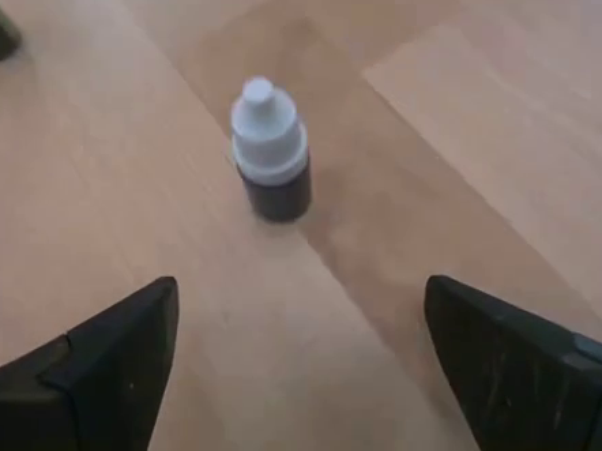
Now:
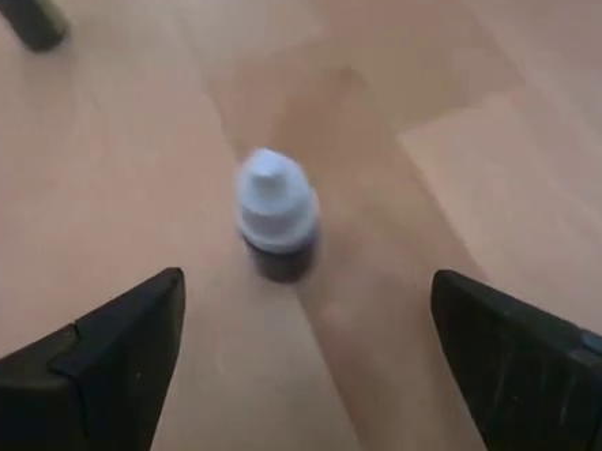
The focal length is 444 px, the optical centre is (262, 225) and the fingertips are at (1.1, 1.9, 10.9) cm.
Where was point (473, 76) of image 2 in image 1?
[419, 8]
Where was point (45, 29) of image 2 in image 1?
out of view
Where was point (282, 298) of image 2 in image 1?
[285, 236]
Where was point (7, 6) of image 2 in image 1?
out of view
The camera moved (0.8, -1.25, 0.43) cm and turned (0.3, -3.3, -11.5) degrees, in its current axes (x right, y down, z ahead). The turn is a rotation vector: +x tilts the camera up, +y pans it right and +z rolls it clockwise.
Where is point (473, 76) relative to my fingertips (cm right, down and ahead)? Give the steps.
In image 1: (419, 8)
Lens distortion: small
With the camera's turn undone = (419, 8) rotated by (-0.3, 3.3, 11.5) degrees = (489, 44)
Shift in y = 44 - 76 = -32 px
Pixels from centre = 44 - 225 = -181 px
Depth = (focal length × move down - pixels from centre × move ahead) / shift = (444 × (-1.25) - (-181) × 0.43) / (-32) = (-555 - (-77.83)) / (-32) = -477.17 / (-32) = 14.9 cm
Right of the camera = (x - centre x) × depth / focal length = (473 - 262) × 14.9 / 444 = 7.1 cm
Down from the camera = (y - centre y) × depth / focal length = (76 - 225) × 14.9 / 444 = -5.0 cm
Offset = (right, down, depth) - fingertips = (7.1, -5.0, 14.9) - (1.1, 1.9, 10.9) = (6.0, -6.9, 4.0) cm
Between the fingers? no
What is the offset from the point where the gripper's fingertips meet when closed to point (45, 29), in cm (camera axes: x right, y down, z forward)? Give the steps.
In image 1: out of view, so can't triangulate
Depth ≈ 16.0 cm
Right of the camera = (x - centre x) × depth / focal length = (45 - 262) × 16.0 / 444 = -7.8 cm
Down from the camera = (y - centre y) × depth / focal length = (29 - 225) × 16.0 / 444 = -7.1 cm
Offset = (right, down, depth) - fingertips = (-7.8, -7.1, 16.0) - (1.1, 1.9, 10.9) = (-8.9, -9.0, 5.1) cm
Between the fingers? no
